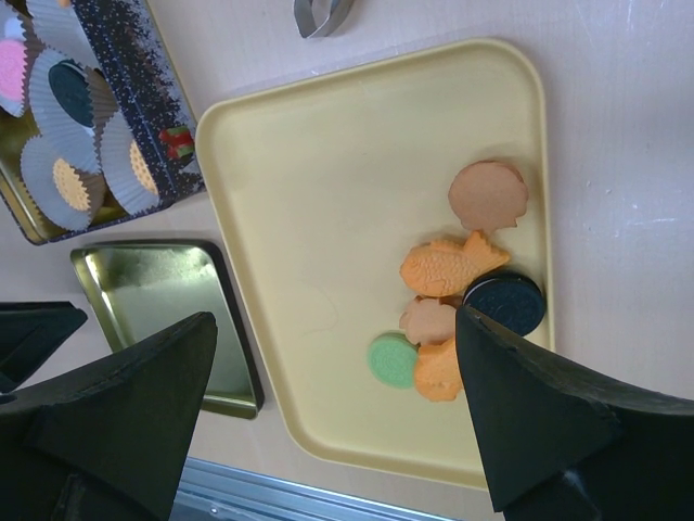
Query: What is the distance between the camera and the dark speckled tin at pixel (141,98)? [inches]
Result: 10.4 inches
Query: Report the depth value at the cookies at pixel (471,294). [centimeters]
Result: 25.3 centimeters
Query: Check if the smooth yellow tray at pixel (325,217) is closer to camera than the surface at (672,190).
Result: Nope
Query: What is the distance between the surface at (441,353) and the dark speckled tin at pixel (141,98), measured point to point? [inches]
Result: 9.7 inches
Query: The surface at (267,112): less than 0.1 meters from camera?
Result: Nope
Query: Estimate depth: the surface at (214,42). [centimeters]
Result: 27.3 centimeters
